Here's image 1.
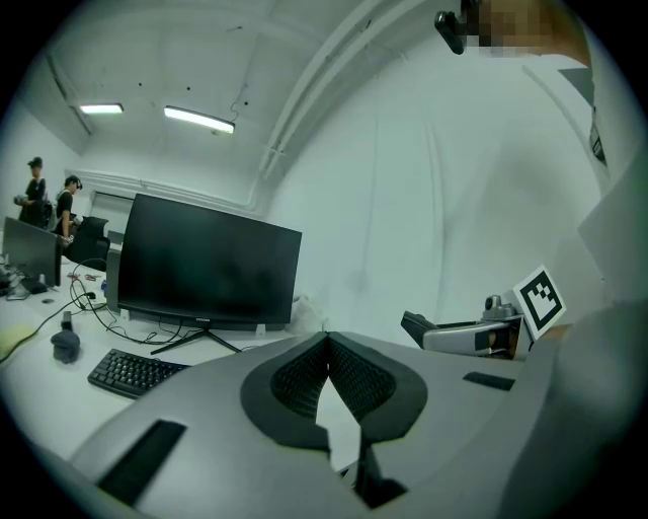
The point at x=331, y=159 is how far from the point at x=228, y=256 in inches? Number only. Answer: 43.9
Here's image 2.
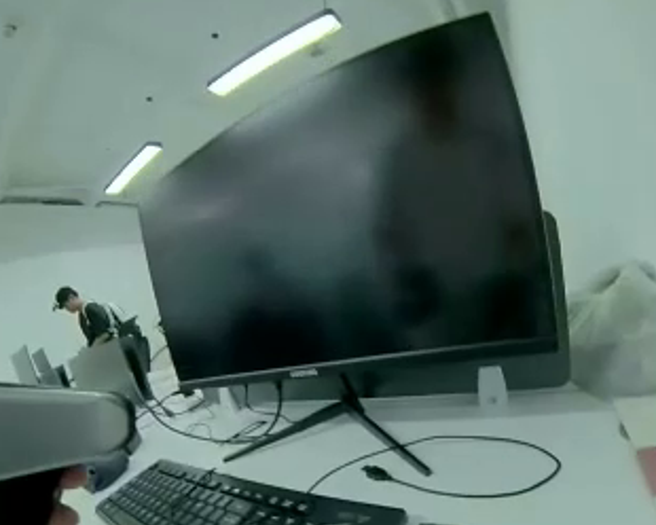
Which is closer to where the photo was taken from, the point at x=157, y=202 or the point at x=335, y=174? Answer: point at x=335, y=174
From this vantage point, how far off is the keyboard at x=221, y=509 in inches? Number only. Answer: 10.5
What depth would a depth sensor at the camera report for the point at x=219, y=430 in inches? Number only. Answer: 21.9
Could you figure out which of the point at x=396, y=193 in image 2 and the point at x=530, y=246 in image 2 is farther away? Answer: point at x=396, y=193 in image 2
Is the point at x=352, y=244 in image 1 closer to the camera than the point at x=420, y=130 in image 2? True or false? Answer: false
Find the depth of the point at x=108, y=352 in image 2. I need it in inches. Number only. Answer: 39.5
